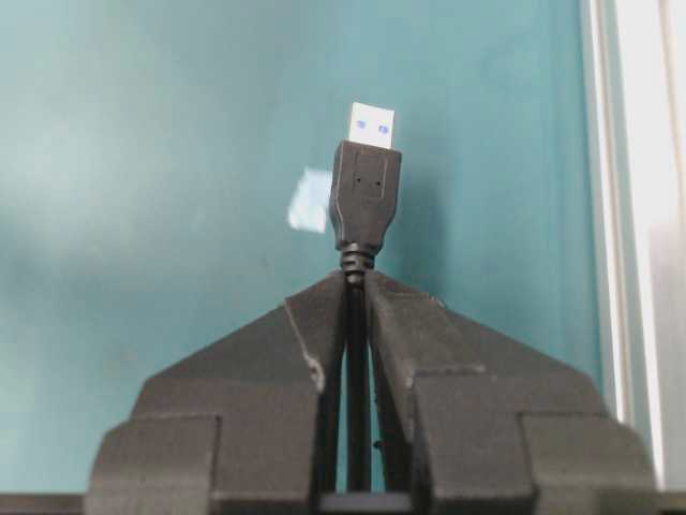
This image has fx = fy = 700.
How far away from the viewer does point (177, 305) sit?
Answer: 195 millimeters
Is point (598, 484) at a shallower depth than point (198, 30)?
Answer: yep
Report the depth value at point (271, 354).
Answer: 90 millimeters
